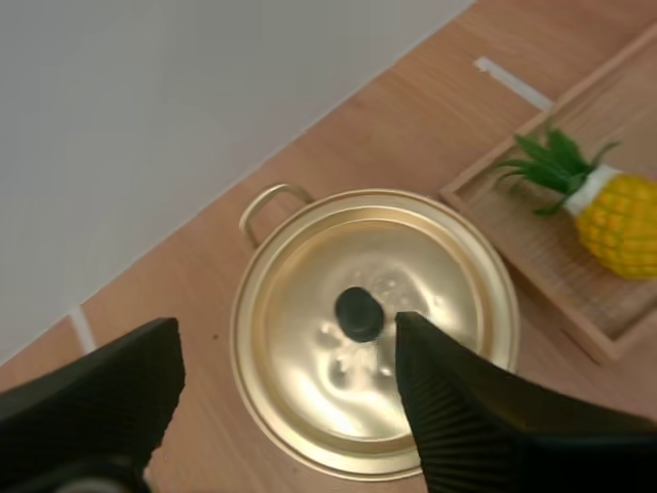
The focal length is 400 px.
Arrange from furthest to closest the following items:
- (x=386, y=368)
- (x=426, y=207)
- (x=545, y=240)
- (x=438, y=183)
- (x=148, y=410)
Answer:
(x=438, y=183) > (x=545, y=240) > (x=426, y=207) > (x=386, y=368) > (x=148, y=410)

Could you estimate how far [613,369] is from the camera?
259 millimetres

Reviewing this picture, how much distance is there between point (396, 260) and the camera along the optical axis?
0.245m

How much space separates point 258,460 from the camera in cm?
28.9

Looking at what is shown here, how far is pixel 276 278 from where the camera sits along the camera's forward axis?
0.262 m

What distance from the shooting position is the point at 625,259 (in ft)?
0.774

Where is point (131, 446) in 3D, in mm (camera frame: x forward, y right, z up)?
(92, -46, -48)

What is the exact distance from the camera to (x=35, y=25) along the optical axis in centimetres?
21.3

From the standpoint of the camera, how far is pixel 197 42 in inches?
10.67

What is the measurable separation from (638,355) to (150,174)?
375 millimetres

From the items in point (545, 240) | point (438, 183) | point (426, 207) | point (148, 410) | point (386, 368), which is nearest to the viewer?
point (148, 410)

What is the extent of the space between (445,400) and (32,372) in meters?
0.420

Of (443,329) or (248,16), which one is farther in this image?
(248,16)

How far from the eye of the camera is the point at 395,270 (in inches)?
9.52

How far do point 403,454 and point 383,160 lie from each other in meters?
0.239

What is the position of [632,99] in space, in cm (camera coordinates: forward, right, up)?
(31.9, 24.0, 11.3)

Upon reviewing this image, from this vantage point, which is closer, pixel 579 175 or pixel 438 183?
pixel 579 175

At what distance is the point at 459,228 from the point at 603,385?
0.142 metres

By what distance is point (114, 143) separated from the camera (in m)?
0.287

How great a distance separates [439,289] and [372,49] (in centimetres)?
24.9

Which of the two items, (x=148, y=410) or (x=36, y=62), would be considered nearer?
(x=148, y=410)

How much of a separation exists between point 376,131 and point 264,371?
0.238 meters

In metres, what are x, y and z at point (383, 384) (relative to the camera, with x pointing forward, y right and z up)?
(0.220, 0.028, -0.079)
